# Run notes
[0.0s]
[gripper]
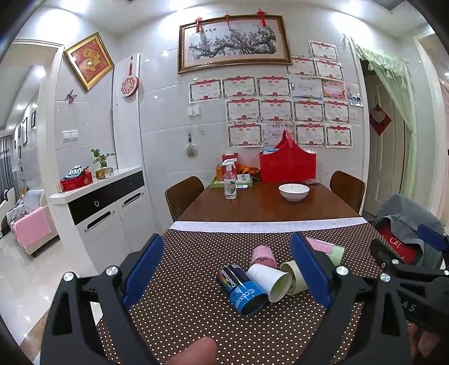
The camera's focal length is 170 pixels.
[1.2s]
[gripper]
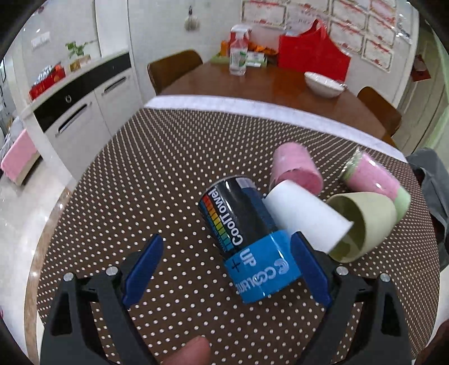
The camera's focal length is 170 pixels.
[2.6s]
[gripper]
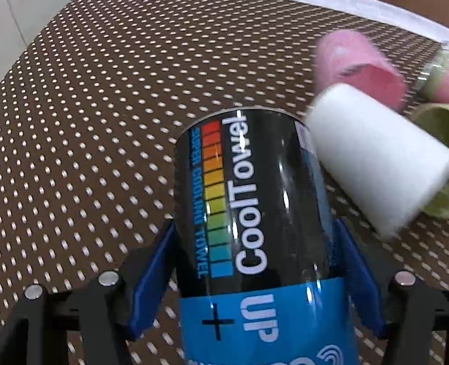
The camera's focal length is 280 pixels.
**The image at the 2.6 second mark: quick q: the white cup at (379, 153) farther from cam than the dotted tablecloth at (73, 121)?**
No

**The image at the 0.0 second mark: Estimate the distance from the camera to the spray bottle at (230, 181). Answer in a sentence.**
The spray bottle at (230, 181) lies at roughly 37.4 in from the camera.

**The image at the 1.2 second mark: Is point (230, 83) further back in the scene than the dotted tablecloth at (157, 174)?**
Yes

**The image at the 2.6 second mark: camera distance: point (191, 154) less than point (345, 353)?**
No

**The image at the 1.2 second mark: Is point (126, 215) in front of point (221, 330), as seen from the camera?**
No

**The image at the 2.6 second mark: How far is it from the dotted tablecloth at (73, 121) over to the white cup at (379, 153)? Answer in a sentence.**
Measured point to point, the dotted tablecloth at (73, 121) and the white cup at (379, 153) are 8.8 in apart.

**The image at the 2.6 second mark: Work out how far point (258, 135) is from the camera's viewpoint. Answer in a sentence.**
Measured from the camera, point (258, 135) is 3.8 in away.

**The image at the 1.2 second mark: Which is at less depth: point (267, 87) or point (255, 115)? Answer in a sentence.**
Between point (267, 87) and point (255, 115), the one closer to the camera is point (255, 115).

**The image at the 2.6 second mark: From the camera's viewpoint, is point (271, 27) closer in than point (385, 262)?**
No

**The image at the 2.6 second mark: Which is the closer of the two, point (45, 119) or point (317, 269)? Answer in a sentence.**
Between point (45, 119) and point (317, 269), the one that comes first in depth is point (317, 269).

